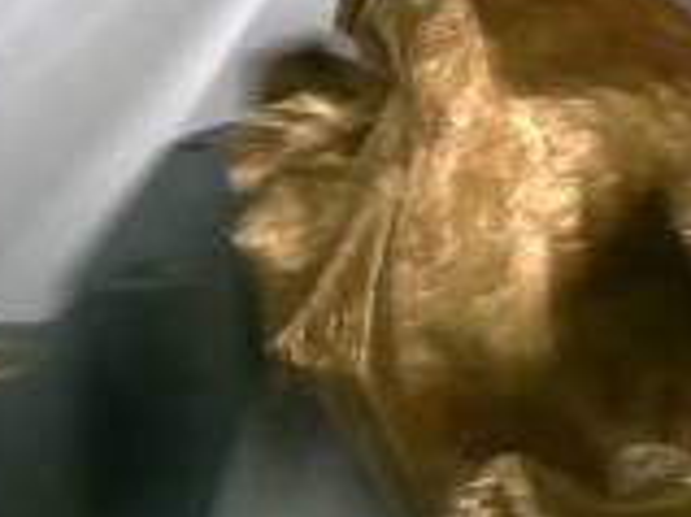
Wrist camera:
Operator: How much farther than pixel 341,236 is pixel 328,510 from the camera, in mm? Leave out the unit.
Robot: 21
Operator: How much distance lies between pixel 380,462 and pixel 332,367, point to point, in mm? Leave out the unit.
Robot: 11
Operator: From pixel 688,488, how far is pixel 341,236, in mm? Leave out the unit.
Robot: 42
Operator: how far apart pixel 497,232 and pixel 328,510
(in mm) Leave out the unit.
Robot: 41
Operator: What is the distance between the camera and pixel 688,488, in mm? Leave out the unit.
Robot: 90
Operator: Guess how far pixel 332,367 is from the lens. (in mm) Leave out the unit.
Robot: 84
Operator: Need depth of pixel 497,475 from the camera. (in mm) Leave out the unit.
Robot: 91
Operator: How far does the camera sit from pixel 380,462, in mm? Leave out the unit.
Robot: 88
